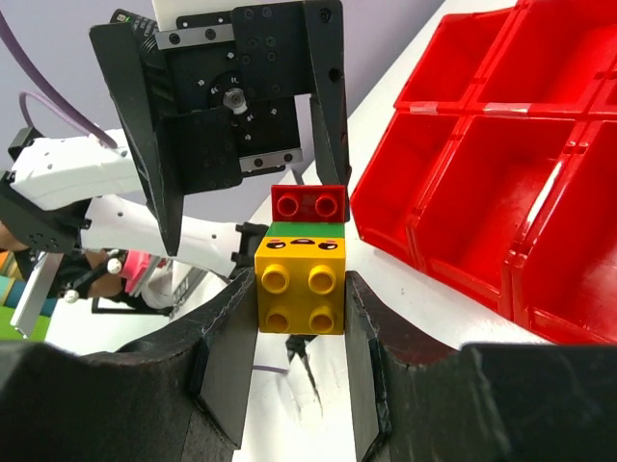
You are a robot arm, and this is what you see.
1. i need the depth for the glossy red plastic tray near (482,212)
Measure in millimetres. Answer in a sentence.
The distance from the camera to the glossy red plastic tray near (482,212) is 423 mm.
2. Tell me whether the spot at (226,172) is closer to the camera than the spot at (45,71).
yes
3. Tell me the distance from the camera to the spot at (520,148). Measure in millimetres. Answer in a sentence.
The distance between the lens and the spot at (520,148) is 390 mm.
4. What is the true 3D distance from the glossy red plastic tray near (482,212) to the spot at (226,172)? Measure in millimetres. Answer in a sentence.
The straight-line distance between the glossy red plastic tray near (482,212) and the spot at (226,172) is 304 mm.
